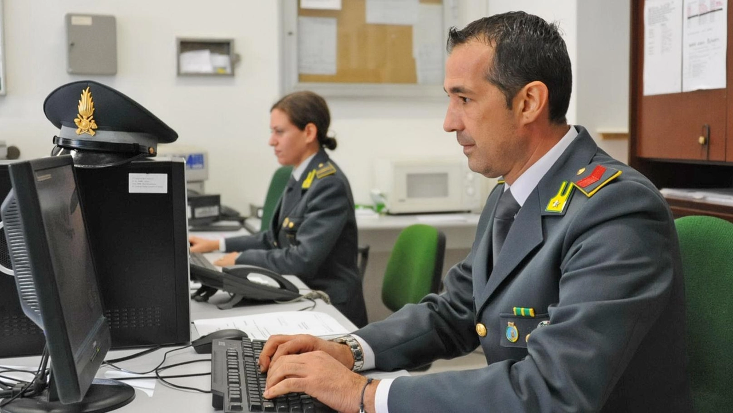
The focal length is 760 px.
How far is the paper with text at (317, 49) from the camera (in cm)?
420.3
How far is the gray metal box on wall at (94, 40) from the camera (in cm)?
385.2
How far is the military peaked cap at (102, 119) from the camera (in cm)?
151.9
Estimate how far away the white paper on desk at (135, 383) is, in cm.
137.8
